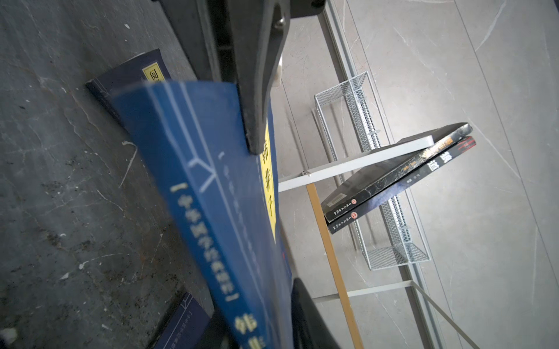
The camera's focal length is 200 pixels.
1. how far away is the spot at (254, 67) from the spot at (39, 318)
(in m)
about 0.21 meters
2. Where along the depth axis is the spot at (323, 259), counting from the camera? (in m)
about 0.61 meters
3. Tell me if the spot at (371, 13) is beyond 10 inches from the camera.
yes
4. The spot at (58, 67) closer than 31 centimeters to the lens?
yes
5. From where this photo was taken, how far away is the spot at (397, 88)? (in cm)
about 57 centimeters
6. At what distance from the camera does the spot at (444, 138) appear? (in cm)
about 25 centimeters
